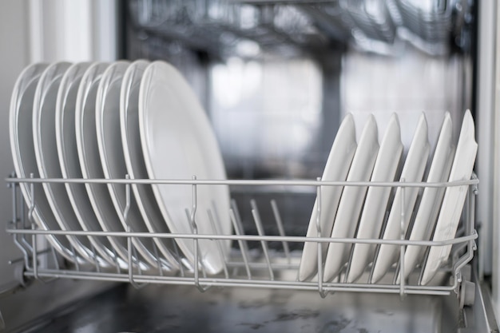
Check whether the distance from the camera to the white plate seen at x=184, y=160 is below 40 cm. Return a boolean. False
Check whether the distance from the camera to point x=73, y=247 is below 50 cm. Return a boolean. False
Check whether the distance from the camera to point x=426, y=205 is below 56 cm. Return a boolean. False
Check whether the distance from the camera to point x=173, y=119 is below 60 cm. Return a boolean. False
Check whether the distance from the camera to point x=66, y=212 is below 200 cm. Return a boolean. True
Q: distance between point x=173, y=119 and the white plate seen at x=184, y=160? Around 1.9 in
